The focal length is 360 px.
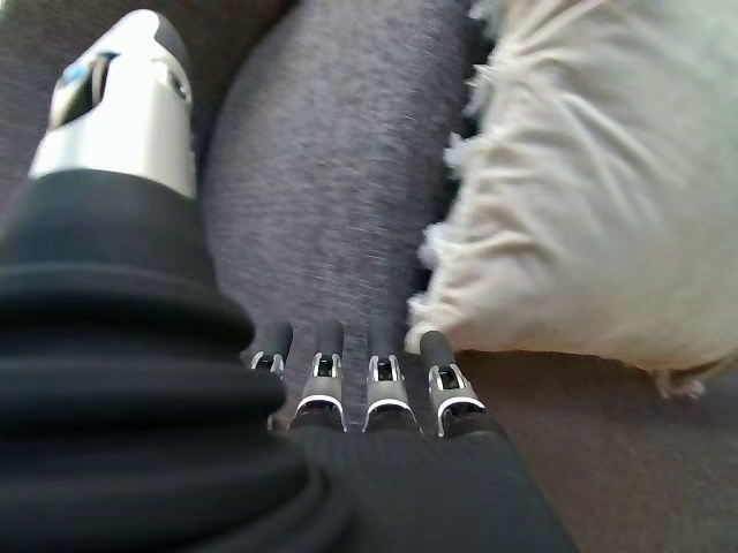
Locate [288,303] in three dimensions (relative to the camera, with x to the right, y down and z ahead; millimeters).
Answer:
(-61, 56, 395)

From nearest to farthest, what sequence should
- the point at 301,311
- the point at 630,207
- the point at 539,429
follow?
the point at 630,207 < the point at 301,311 < the point at 539,429

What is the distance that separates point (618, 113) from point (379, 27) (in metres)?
0.229

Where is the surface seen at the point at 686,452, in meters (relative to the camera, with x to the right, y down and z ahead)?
(0.407, 0.239, 0.432)

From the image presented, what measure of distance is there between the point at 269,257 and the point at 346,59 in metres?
0.240

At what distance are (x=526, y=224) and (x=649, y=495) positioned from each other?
17.43 inches

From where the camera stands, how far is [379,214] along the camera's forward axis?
330mm

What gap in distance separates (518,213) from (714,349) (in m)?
0.258

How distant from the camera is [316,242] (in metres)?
0.372

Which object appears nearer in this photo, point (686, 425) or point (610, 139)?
point (610, 139)

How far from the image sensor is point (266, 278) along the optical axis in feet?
1.451

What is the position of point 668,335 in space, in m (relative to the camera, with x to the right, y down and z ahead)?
(0.275, 0.071, 0.311)

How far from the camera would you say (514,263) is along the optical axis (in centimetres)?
26.6

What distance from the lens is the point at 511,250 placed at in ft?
0.881

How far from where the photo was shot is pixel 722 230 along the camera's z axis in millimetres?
275

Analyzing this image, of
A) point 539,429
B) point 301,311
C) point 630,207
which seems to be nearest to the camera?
point 630,207

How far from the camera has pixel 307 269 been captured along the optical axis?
37.8 cm

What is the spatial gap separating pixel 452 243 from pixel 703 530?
0.466 meters

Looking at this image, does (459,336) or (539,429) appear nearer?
(459,336)

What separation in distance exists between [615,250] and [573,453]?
409mm

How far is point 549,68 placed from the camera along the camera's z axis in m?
0.278

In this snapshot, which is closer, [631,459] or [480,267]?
[480,267]

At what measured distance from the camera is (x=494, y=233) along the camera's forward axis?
27.7 cm
